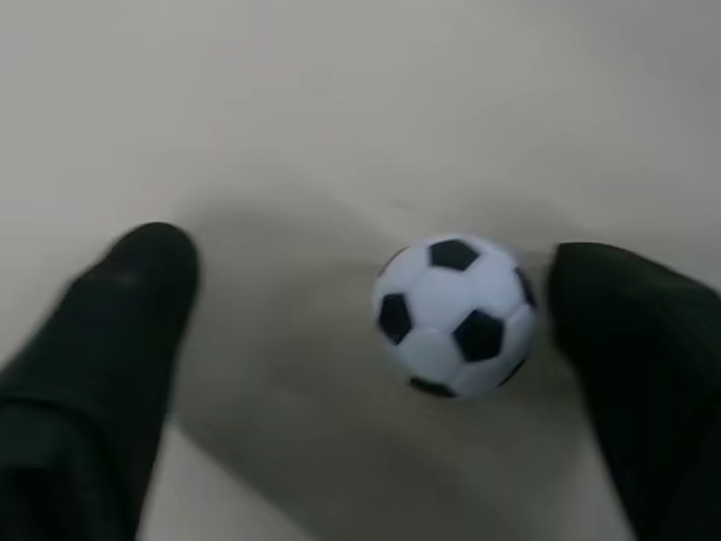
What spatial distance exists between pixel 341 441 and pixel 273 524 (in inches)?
0.55

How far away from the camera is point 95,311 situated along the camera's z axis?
73 millimetres

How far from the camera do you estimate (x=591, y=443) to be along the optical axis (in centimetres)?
9.2

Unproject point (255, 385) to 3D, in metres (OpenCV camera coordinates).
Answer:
(-0.015, 0.017, 0.097)

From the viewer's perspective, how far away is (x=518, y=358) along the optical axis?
8.6 centimetres

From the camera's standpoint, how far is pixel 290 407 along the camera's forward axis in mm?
96

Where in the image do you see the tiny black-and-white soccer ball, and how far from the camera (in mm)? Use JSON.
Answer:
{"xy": [455, 316], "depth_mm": 84}

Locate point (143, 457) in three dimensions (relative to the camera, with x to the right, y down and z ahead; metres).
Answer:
(-0.023, 0.020, 0.072)

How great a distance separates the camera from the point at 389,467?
9.2cm

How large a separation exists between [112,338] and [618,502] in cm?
6.1

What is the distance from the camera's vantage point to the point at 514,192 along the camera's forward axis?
4.06 inches

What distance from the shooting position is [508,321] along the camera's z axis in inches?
3.29

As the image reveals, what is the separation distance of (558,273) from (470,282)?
0.021m

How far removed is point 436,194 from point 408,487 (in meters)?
0.043

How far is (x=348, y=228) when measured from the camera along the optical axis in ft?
0.334
